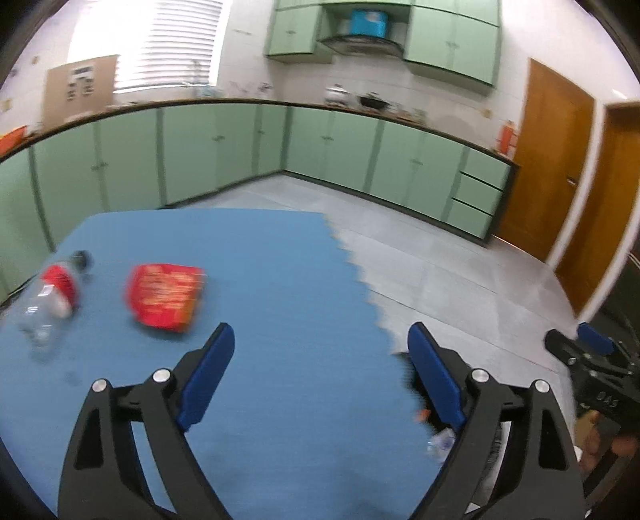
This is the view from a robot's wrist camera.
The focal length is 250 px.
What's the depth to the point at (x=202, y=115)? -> 127.3 cm.
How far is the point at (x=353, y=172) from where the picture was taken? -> 203.0 cm.
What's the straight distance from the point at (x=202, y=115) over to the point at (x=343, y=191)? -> 135.6 cm.
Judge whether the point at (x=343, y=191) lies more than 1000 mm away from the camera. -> Yes.
